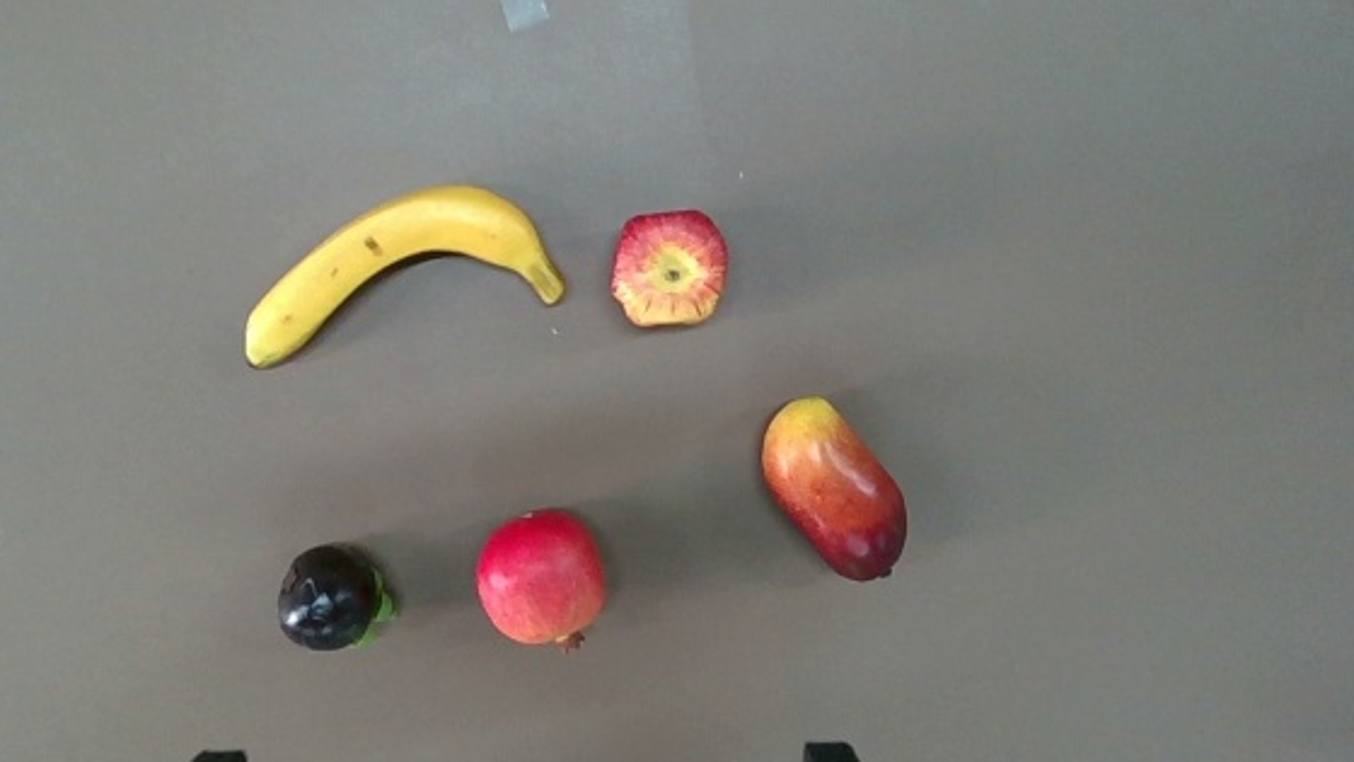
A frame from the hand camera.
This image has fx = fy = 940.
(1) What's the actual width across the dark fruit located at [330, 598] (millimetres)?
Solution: 62
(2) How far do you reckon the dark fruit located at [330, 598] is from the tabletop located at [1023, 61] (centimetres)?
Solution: 51.5
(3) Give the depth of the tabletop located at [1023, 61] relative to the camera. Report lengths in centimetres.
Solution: 54.4
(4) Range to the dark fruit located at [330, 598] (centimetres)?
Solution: 55.2
